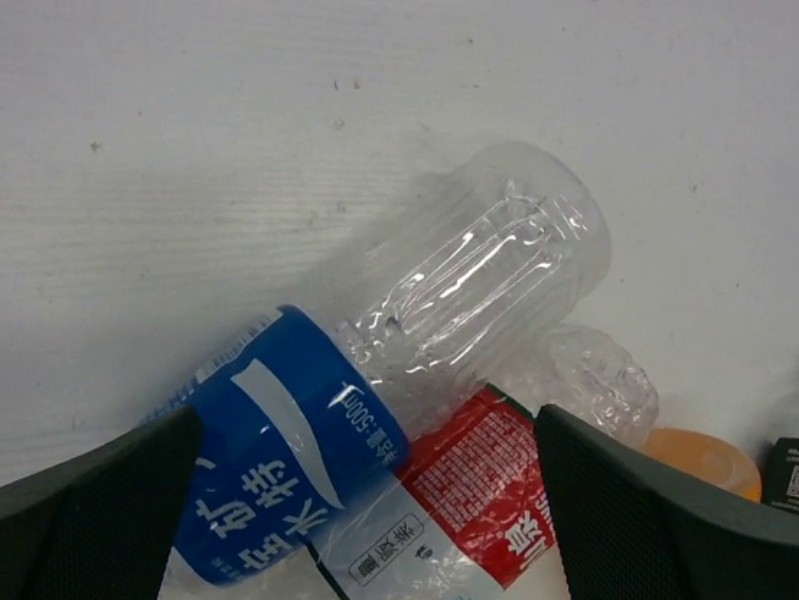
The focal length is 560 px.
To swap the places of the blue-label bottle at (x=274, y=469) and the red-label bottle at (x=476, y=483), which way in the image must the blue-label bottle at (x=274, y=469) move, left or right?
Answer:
right
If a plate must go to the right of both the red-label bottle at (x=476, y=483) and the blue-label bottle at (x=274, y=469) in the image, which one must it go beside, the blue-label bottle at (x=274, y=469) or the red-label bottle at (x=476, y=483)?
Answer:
the red-label bottle
